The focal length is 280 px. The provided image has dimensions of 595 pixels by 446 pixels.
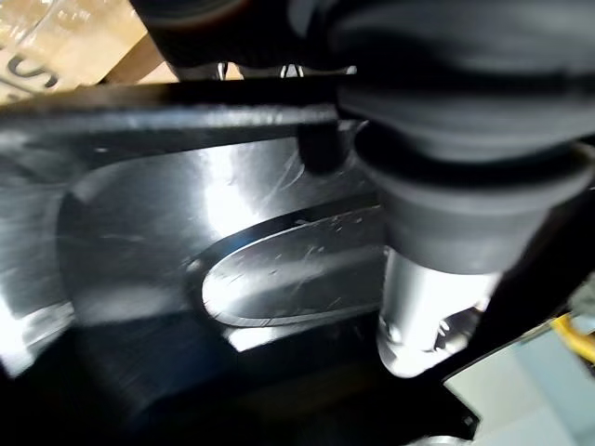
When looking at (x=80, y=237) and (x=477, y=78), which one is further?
(x=80, y=237)

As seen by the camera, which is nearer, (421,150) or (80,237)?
(421,150)

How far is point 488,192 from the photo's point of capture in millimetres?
83

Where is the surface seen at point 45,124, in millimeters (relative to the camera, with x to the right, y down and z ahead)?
(-84, -34, 89)

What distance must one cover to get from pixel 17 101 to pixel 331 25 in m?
0.102

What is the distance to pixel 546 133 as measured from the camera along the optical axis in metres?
0.079

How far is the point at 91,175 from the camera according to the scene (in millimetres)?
125

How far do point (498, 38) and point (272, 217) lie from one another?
0.140 metres

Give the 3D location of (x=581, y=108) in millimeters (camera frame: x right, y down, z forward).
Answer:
(72, -32, 72)

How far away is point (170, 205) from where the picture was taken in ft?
0.525

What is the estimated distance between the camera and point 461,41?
65 mm

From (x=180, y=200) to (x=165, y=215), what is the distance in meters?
0.016

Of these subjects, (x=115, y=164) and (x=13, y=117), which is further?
(x=115, y=164)

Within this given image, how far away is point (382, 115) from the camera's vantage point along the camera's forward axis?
9.2 centimetres

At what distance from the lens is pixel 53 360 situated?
0.169 metres

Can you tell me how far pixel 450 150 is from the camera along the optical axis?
77 mm

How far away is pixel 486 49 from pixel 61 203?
17.0cm

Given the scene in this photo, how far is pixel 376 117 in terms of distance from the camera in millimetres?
94

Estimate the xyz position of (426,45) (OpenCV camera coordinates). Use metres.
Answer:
(0.030, -0.046, 0.069)

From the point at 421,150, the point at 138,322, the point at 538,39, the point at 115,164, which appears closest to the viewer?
the point at 538,39

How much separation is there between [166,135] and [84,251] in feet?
0.313

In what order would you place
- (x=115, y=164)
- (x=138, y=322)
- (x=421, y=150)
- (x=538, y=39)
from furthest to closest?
(x=138, y=322)
(x=115, y=164)
(x=421, y=150)
(x=538, y=39)

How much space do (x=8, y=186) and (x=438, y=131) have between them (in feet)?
0.481
